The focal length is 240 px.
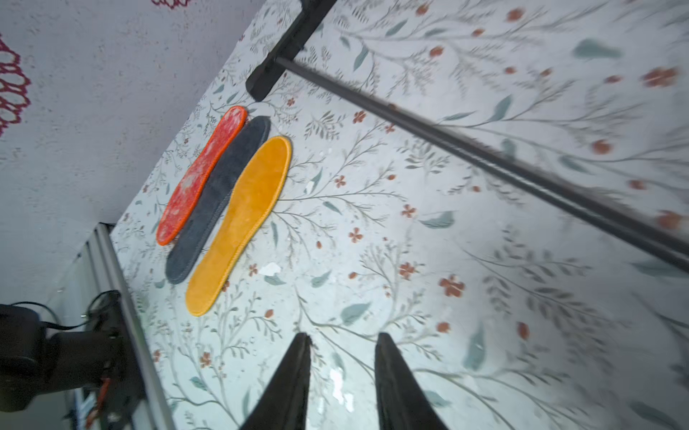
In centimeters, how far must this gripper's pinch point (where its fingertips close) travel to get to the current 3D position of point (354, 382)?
13.0

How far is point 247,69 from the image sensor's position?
0.458 meters

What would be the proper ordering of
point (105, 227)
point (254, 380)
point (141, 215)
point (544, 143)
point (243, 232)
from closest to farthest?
point (544, 143), point (254, 380), point (243, 232), point (141, 215), point (105, 227)

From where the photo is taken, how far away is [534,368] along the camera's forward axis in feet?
0.501

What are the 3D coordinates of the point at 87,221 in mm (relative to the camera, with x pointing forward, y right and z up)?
(521, -551, -23)

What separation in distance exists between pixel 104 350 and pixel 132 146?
0.392 meters

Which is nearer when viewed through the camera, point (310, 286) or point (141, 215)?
point (310, 286)

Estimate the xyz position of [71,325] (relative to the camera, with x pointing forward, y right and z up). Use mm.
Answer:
(430, -484, -193)

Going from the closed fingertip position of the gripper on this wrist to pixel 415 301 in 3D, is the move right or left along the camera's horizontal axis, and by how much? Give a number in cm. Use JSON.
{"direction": "right", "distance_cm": 6.0}

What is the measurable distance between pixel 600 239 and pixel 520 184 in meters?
0.056

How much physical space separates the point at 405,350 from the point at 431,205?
4.52 inches

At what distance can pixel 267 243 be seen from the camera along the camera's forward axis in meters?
0.290

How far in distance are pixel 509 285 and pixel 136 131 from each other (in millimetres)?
695

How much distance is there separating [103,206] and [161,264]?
0.302m

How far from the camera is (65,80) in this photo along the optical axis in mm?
424

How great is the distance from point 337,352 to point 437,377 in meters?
0.082

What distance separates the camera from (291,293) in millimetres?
251

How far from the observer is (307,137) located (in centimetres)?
32.1

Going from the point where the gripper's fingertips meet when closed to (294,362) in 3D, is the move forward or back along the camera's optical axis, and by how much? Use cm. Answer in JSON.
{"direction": "back", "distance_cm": 1.9}

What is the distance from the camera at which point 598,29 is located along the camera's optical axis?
0.664ft

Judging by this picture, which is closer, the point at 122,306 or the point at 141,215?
the point at 122,306

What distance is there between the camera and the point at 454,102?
240 mm

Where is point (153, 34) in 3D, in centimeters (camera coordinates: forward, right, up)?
(48.1, -37.8, 33.0)

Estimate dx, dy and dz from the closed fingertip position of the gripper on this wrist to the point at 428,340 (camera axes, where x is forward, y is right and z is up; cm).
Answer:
(8.8, 6.6, -4.2)

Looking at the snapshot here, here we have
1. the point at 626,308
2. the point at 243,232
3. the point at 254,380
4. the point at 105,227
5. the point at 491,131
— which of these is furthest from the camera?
the point at 105,227

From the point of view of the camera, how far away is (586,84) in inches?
7.58
